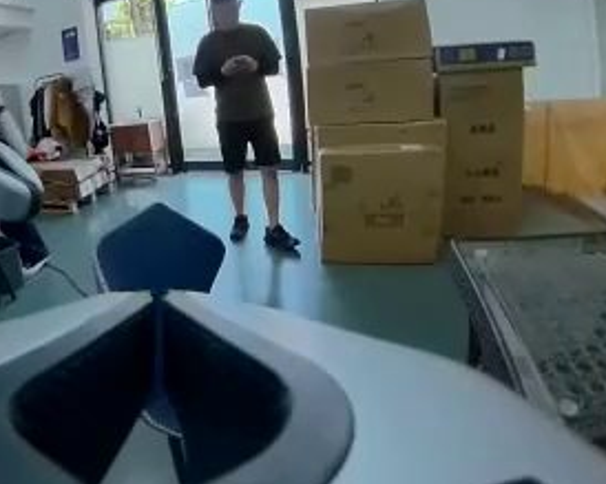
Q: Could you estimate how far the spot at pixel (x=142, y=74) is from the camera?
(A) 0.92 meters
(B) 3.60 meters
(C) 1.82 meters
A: (B)
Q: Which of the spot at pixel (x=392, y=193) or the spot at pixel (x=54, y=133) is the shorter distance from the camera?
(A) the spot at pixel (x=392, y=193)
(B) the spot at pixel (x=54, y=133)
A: (A)
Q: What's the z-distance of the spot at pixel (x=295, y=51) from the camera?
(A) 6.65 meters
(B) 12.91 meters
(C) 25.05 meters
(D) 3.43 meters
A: (D)
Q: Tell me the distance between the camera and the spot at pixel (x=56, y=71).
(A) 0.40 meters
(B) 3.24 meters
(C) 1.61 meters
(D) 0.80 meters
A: (B)
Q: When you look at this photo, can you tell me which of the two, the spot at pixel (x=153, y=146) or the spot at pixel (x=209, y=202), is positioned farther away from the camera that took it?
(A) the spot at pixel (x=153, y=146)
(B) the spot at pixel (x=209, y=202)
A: (A)
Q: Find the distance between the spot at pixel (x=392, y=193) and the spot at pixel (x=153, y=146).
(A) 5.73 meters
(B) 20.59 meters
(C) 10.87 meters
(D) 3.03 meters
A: (D)
